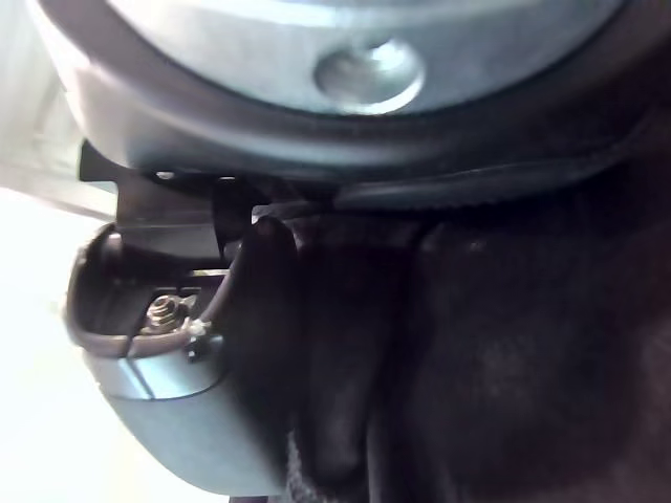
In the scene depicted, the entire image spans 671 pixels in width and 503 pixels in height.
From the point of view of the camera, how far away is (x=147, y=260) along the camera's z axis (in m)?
0.078

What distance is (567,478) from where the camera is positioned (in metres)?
0.073

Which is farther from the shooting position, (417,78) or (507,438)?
(507,438)

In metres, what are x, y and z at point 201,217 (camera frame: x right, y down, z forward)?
(-0.032, -0.009, 0.072)

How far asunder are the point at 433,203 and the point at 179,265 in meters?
0.065

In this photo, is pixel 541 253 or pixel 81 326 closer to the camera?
pixel 81 326

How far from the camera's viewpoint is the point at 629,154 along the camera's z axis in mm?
80

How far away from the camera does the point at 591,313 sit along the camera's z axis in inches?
3.46

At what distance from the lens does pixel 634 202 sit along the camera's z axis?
9.3 cm

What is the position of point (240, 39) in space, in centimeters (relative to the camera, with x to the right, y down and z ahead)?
(-1.5, -3.2, 4.7)

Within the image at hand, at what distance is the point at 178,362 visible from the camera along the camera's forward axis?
6.5 centimetres

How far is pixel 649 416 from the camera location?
0.077 meters

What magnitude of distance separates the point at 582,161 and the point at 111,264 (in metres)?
0.116

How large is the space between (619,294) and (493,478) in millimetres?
60

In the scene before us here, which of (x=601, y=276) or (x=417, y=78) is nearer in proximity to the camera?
(x=417, y=78)

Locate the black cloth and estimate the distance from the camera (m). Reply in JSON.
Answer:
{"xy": [493, 346], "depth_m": 0.089}

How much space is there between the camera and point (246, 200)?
0.080 m

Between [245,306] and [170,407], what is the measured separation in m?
0.027
